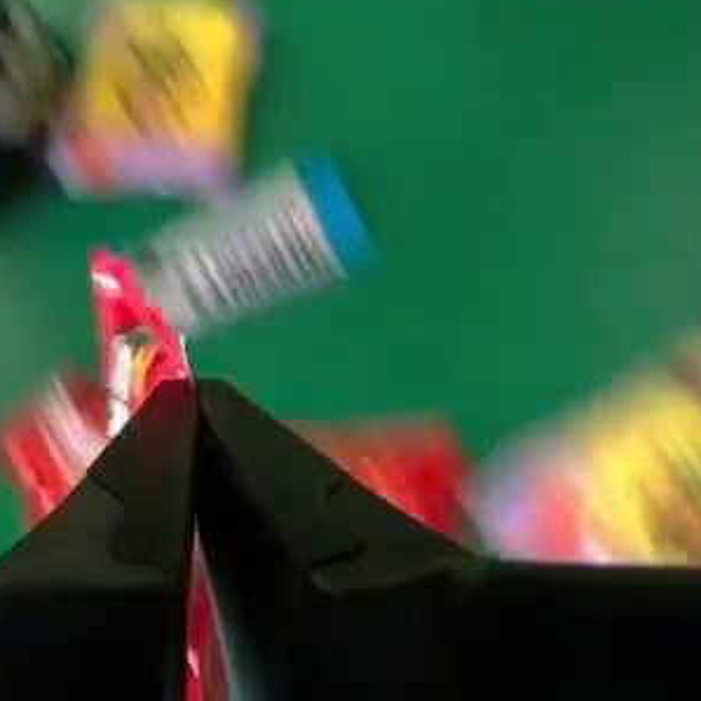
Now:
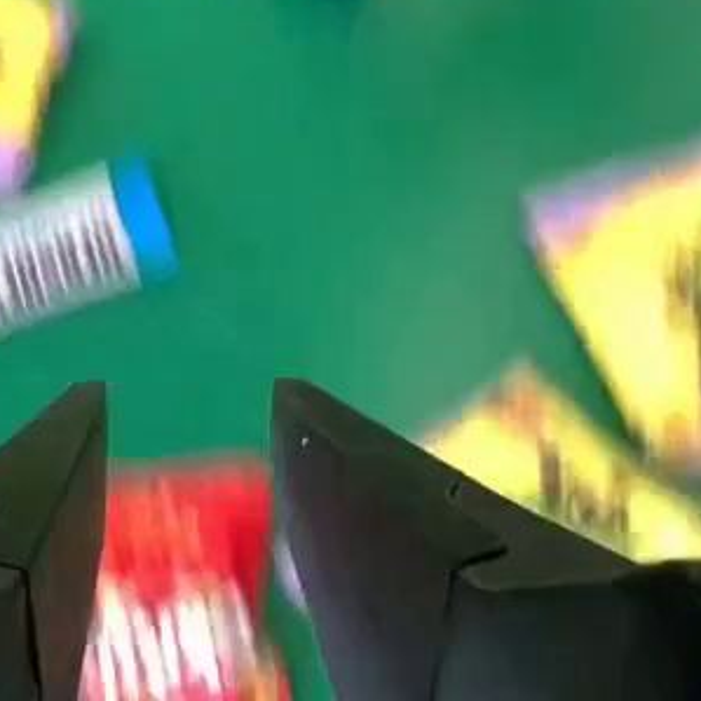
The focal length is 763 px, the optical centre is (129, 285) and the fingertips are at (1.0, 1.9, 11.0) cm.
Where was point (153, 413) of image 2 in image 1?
[357, 384]
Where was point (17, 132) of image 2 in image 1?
[220, 140]
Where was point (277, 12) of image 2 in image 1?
out of view
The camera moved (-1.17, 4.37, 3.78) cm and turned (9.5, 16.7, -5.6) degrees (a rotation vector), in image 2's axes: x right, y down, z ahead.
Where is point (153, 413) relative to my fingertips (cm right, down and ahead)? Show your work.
Same point in image 1: (357, 384)
Lens distortion: small
Without the rotation = (357, 384) rotated by (-9.5, -16.7, 5.6) degrees = (115, 522)
Parallax in y = 522 - 413 = 109 px
Pixels from centre = 522 - 285 = 237 px
Depth = (focal length × move down - pixels from centre × move ahead) / parallax = (763 × 4.37 - 237 × 3.78) / 109 = (3334.31 - 895.86) / 109 = 2438.45 / 109 = 22.4 cm
Right of the camera = (x - centre x) × depth / focal length = (153 - 129) × 22.4 / 763 = 0.7 cm
Down from the camera = (y - centre y) × depth / focal length = (413 - 285) × 22.4 / 763 = 3.8 cm
From the fingertips = (right, down, depth) - fingertips = (0.7, 3.8, 22.4) - (1.0, 1.9, 11.0) = (-0.3, 1.9, 11.4) cm
Would the fingertips close on that exact spot? no
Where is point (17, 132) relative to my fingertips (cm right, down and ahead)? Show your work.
Same point in image 1: (220, 140)
Lens distortion: small
Without the rotation = (220, 140) rotated by (-9.5, -16.7, 5.6) degrees = (4, 267)
Parallax in y = 267 - 132 = 135 px
Pixels from centre = 267 - 285 = -18 px
Depth = (focal length × move down - pixels from centre × move ahead) / parallax = (763 × 4.37 - (-18) × 3.78) / 135 = (3334.31 - (-68.04)) / 135 = 3402.35 / 135 = 25.2 cm
Right of the camera = (x - centre x) × depth / focal length = (17 - 129) × 25.2 / 763 = -3.7 cm
Down from the camera = (y - centre y) × depth / focal length = (132 - 285) × 25.2 / 763 = -5.1 cm
From the fingertips = (right, down, depth) - fingertips = (-3.7, -5.1, 25.2) - (1.0, 1.9, 11.0) = (-4.7, -7.0, 14.2) cm
Would the fingertips close on that exact spot? no
